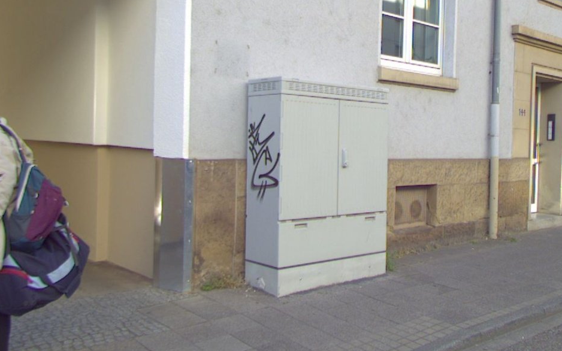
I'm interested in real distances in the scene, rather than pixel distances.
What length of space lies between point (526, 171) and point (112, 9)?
6.20 meters

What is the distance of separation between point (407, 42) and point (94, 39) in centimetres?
360

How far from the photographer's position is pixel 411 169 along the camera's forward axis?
7.04 m

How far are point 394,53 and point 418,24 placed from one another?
1.16 meters

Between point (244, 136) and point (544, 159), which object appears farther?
point (544, 159)

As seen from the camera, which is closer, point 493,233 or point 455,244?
point 455,244

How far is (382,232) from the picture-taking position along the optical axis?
6.78 metres

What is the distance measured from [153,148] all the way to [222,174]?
69 centimetres

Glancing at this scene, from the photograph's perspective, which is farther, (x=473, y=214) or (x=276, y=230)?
(x=473, y=214)

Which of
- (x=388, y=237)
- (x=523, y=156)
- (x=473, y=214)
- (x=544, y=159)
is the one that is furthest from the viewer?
(x=544, y=159)

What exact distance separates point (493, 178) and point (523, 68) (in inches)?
71.1

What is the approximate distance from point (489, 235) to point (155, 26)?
17.2 feet

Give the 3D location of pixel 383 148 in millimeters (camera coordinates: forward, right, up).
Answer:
(6682, 1175, 294)

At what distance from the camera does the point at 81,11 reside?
21.6ft

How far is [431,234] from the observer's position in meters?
7.36

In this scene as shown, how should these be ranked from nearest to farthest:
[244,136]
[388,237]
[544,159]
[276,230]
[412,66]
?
[276,230]
[244,136]
[388,237]
[412,66]
[544,159]

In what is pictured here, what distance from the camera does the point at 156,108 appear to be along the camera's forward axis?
5.39 meters

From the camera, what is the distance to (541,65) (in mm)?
8863

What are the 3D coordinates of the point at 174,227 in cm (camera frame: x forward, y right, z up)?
(528, -91, -43)

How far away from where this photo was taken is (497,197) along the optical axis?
807 centimetres

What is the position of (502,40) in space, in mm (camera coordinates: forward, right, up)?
(8032, 3105, 1814)

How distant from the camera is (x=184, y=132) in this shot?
5.20 meters

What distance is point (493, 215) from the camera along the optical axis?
808 cm
